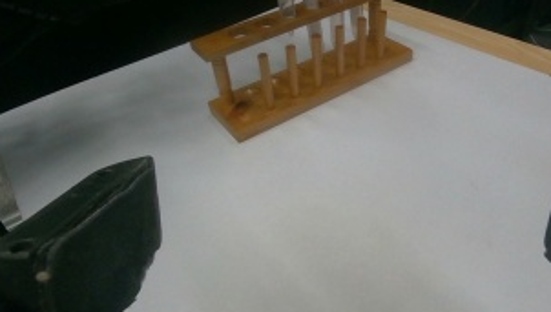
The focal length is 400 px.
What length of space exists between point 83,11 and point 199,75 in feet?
0.549

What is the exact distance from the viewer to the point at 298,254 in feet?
0.947

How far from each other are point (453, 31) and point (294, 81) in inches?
11.75

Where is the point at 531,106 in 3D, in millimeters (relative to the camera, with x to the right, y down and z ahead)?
(257, -49, 374)

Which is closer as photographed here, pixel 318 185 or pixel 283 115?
pixel 318 185

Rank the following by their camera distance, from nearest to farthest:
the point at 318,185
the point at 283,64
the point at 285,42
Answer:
the point at 318,185, the point at 283,64, the point at 285,42

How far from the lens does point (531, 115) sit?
1.198 feet

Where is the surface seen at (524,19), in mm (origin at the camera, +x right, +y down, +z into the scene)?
(1008, -555, 1504)

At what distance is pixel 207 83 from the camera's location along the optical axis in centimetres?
48.8

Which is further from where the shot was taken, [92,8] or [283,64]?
[283,64]

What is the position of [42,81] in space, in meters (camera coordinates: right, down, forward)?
(-0.594, -0.193, 1.069)

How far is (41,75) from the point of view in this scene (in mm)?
1058

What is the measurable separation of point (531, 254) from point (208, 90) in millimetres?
364

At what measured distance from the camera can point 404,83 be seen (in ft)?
1.424

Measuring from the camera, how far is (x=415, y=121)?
38.3 cm

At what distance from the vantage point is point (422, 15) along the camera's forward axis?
0.604m

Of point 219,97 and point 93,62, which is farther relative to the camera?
point 93,62

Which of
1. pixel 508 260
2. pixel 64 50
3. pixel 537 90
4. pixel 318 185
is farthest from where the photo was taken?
pixel 64 50

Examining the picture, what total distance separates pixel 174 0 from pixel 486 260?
1023 mm

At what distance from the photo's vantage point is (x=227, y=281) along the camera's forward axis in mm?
280

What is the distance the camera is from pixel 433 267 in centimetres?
26.5

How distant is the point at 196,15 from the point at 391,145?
0.883 meters

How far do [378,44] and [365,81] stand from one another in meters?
0.046
